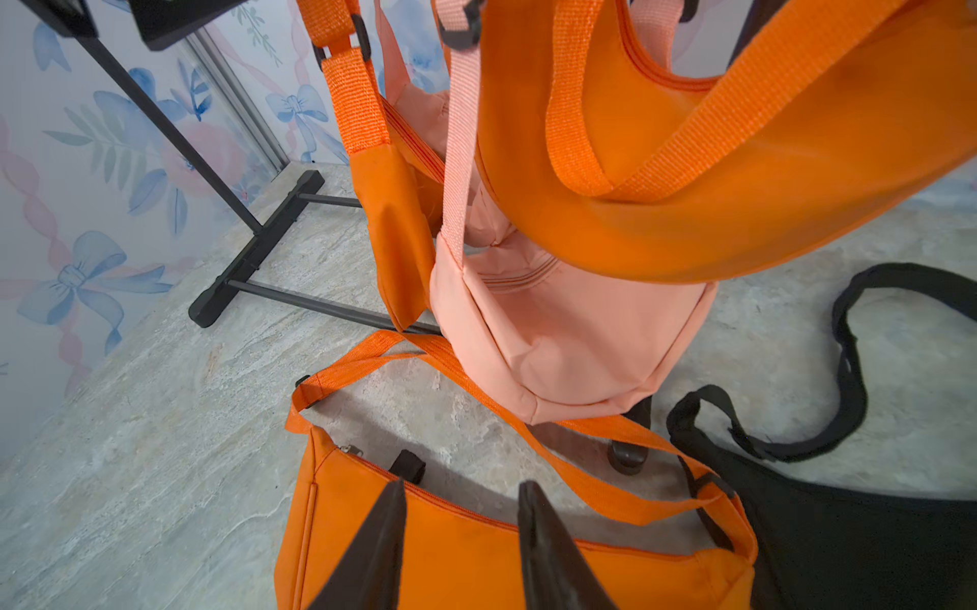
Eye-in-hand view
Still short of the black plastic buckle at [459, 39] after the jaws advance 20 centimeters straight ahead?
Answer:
no
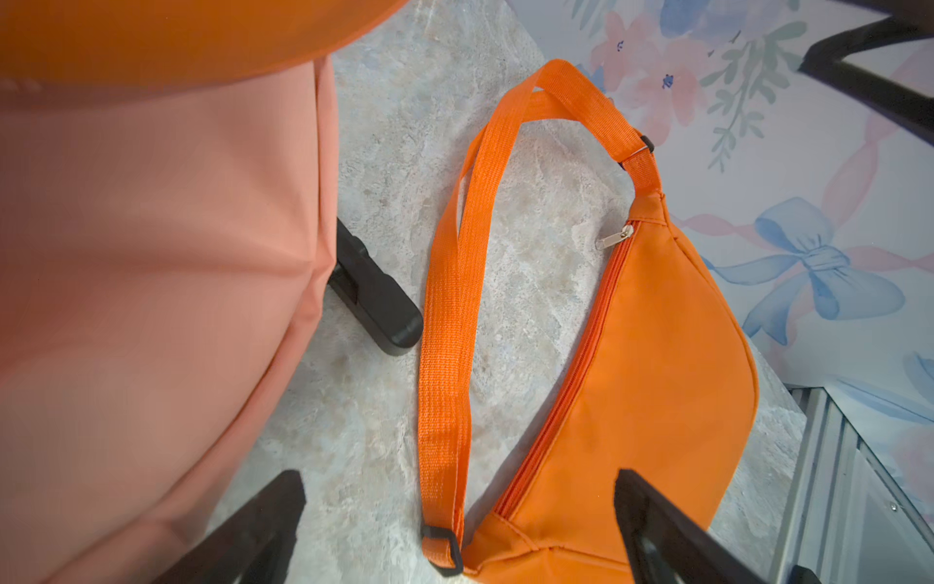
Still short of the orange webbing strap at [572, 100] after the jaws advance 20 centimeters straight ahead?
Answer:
yes
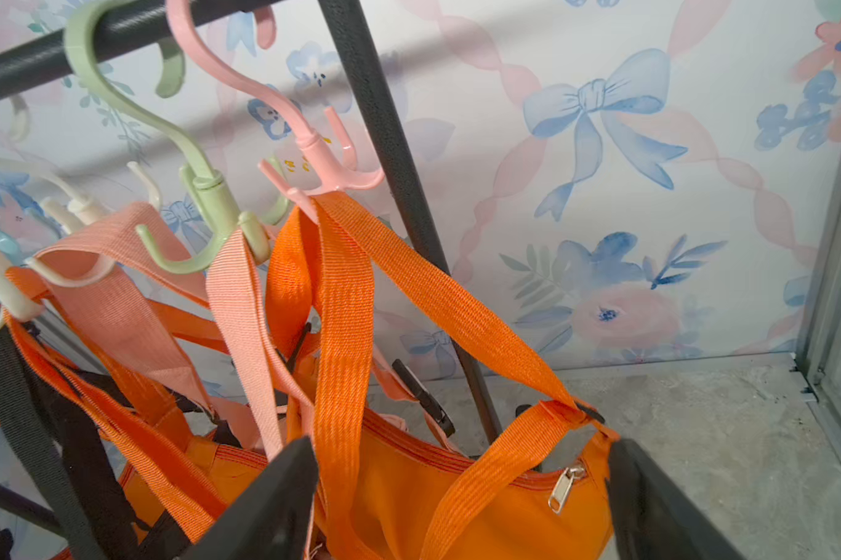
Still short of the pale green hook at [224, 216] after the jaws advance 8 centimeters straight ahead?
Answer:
yes
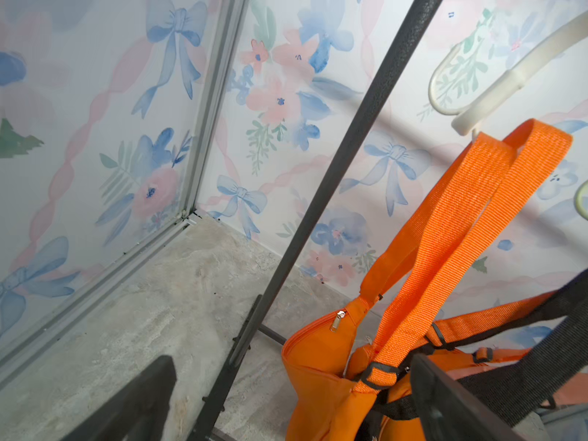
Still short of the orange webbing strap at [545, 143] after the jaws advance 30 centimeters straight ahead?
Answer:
no
